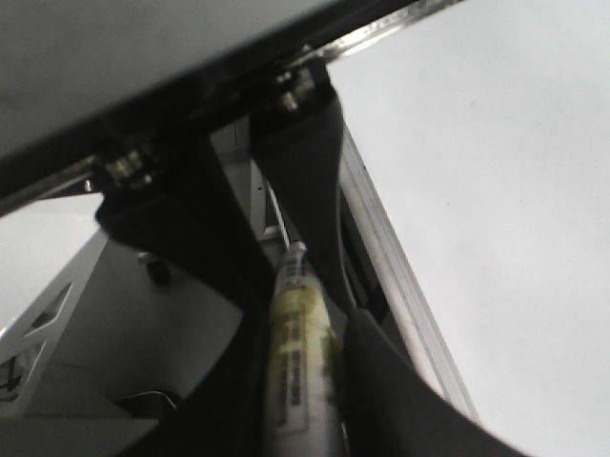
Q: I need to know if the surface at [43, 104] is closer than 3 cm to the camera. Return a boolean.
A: false
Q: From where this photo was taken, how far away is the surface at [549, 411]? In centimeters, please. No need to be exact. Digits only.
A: 22
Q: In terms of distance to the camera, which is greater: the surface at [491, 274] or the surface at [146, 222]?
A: surface at [491, 274]
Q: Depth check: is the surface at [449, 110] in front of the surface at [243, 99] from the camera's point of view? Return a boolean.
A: false
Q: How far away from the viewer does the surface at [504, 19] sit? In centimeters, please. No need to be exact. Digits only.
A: 29
